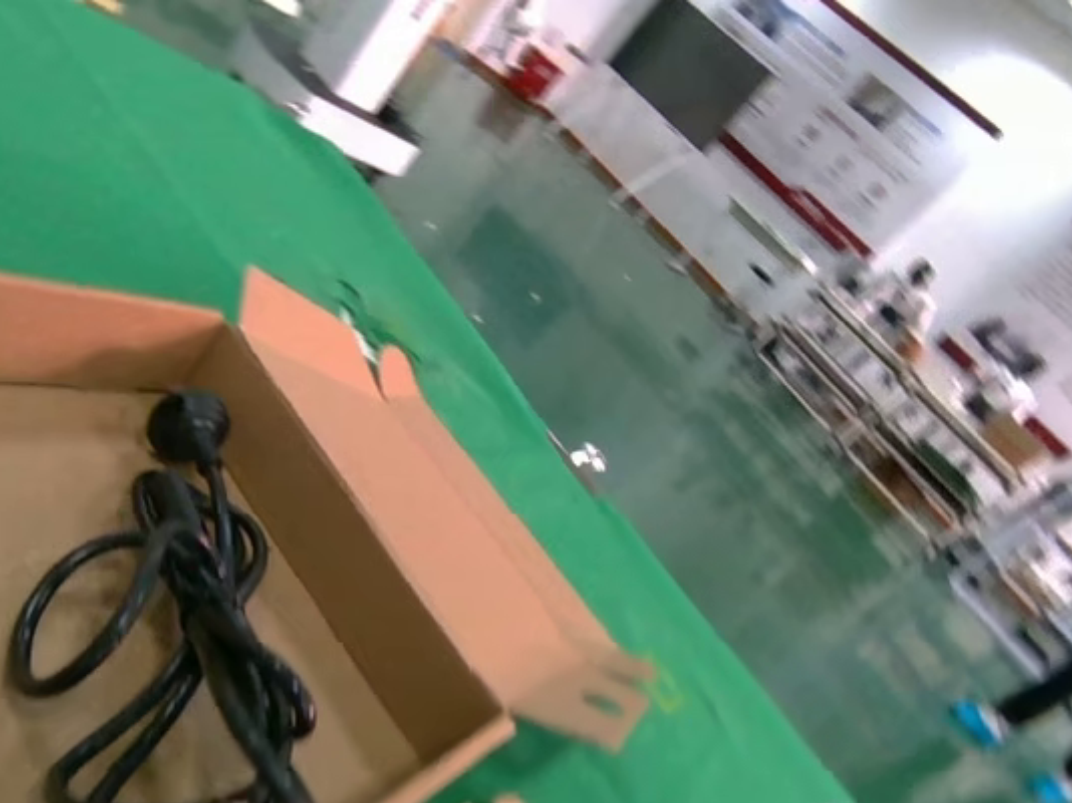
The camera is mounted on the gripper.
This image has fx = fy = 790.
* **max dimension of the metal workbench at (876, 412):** 198.7 centimeters.
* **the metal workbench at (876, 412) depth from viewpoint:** 579.7 centimeters.
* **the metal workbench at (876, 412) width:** 76.1 centimeters.
